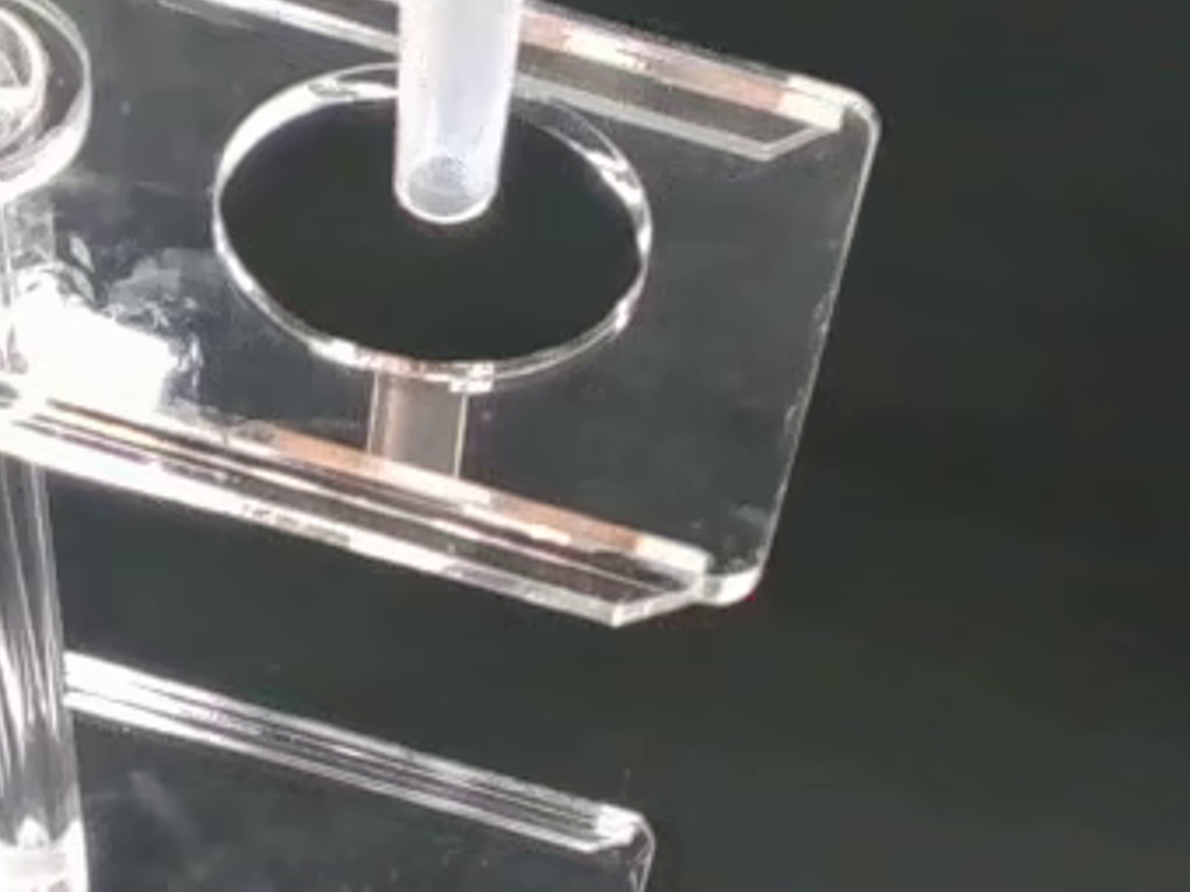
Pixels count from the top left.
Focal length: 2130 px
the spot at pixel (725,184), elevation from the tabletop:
18.5 centimetres
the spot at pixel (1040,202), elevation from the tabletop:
0.0 centimetres
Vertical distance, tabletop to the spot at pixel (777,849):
0.0 centimetres
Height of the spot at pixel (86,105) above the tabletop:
18.6 centimetres
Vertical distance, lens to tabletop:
34.2 centimetres
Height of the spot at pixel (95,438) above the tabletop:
18.1 centimetres
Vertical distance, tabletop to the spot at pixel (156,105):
18.5 centimetres
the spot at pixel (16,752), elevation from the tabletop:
5.7 centimetres
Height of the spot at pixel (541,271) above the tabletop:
18.5 centimetres
